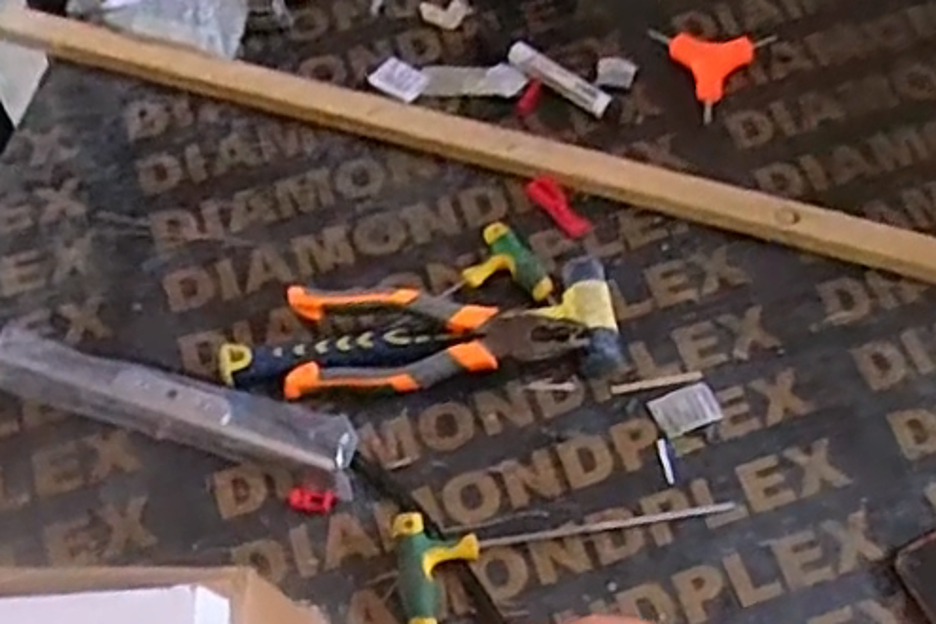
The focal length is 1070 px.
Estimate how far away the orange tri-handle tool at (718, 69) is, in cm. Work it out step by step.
Opposite edges: (652, 39), (775, 39)
Physical size parallel to the image plane ≈ 9.3 cm
Size in the image = 775 − 652 = 123 px
Distance from the camera = focal length × physical size ÷ size in the image = 1070 × 9.3 ÷ 123 = 80.9 cm
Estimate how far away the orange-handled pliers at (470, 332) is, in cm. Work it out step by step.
Opposite edges: (296, 314), (611, 312)
Physical size parallel to the image plane ≈ 20.3 cm
Size in the image = √((611 − 296)² + (314 − 312)²) = 315 px
Distance from the camera = focal length × physical size ÷ size in the image = 1070 × 20.3 ÷ 315 = 69.0 cm
